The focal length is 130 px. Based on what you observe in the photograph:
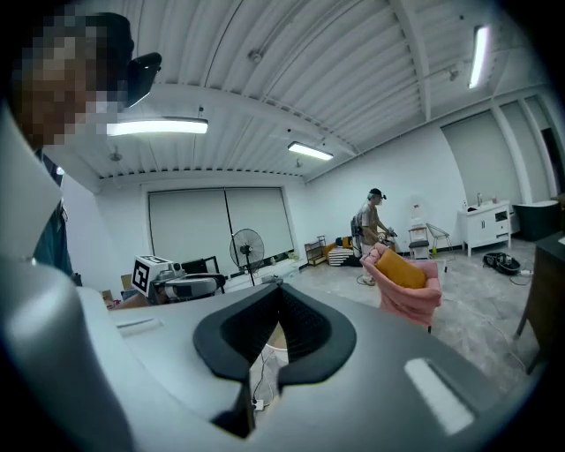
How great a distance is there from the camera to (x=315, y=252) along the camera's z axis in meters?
4.364

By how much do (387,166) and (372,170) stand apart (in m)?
0.398

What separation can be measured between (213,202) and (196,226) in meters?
0.710

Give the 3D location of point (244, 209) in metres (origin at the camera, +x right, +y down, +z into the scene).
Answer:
(-1.019, -0.374, 3.520)

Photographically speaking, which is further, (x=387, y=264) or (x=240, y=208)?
(x=240, y=208)

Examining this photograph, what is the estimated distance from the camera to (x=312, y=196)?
4.652 meters

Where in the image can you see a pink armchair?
[410, 302]

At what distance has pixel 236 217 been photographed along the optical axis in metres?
3.367

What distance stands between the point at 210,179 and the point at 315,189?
10.810ft

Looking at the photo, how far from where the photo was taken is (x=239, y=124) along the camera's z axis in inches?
69.41

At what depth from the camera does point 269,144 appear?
8.031 feet

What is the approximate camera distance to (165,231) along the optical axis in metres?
2.375

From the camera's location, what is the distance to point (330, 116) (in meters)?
1.854

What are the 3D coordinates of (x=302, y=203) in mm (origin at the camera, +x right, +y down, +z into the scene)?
(705, -695, 4572)

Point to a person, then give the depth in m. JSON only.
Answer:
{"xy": [372, 230], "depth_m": 1.911}

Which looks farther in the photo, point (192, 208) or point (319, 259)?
point (319, 259)

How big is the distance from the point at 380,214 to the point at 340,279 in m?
1.915

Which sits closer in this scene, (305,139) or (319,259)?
(305,139)

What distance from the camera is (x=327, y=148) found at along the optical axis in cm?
294.0
